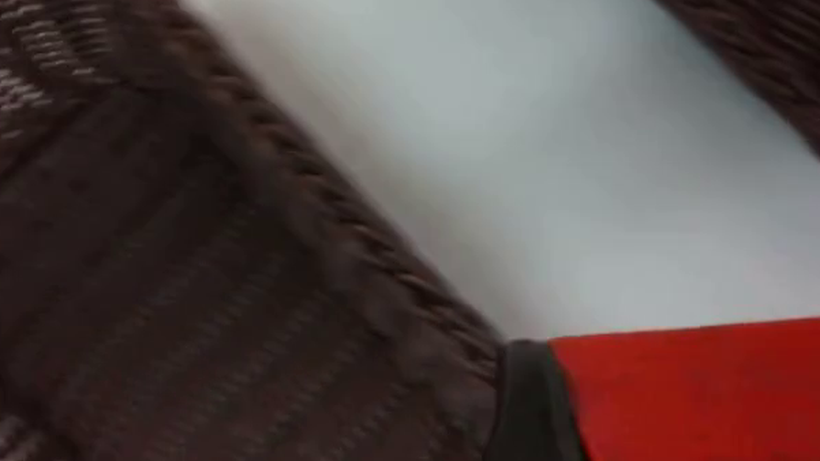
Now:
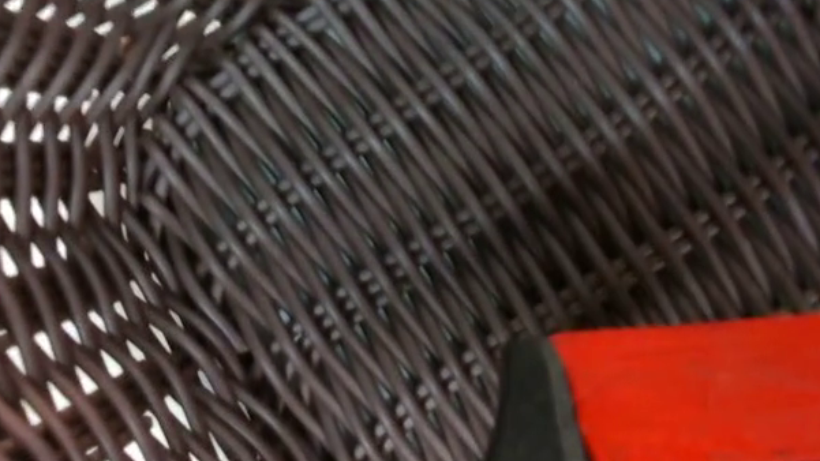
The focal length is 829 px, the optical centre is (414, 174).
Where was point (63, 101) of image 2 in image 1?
out of view
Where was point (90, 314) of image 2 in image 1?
out of view
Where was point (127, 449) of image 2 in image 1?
out of view
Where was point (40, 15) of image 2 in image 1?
out of view
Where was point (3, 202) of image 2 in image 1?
out of view
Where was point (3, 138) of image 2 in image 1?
out of view
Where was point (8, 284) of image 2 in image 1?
out of view
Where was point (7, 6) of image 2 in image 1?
out of view
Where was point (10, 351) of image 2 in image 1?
out of view
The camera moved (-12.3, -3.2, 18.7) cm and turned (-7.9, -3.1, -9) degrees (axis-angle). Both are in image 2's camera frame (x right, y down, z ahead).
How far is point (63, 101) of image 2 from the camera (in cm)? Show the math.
Same point in image 1: out of view, so can't triangulate
Depth ≈ 15.5 cm
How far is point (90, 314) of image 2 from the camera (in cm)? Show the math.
Same point in image 1: out of view, so can't triangulate
Depth ≈ 15.2 cm
